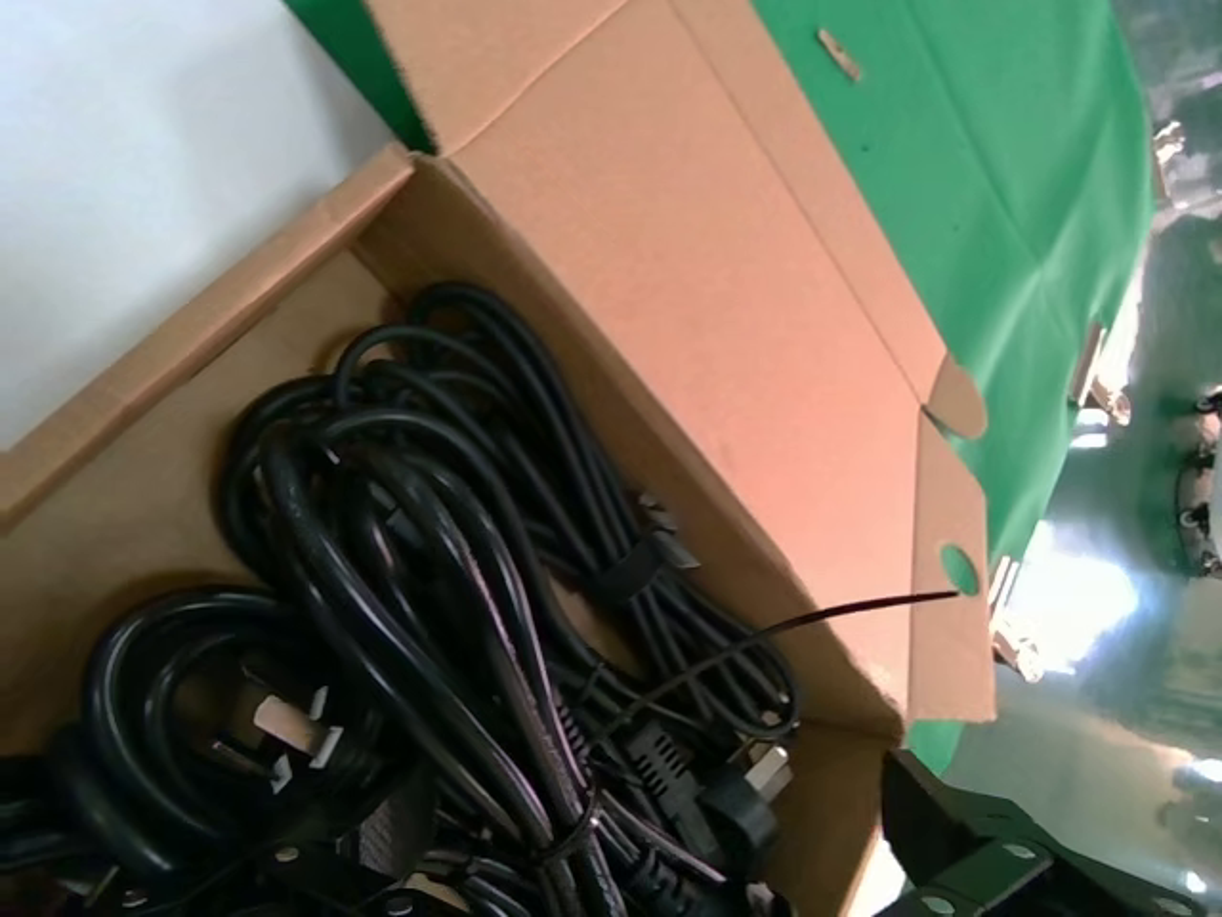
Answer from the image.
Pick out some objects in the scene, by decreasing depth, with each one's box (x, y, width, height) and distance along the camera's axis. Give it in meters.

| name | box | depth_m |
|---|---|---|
| open cardboard box | [0, 0, 993, 913] | 0.238 |
| black power cable | [216, 283, 584, 634] | 0.162 |
| black power cable | [0, 586, 412, 297] | 0.143 |

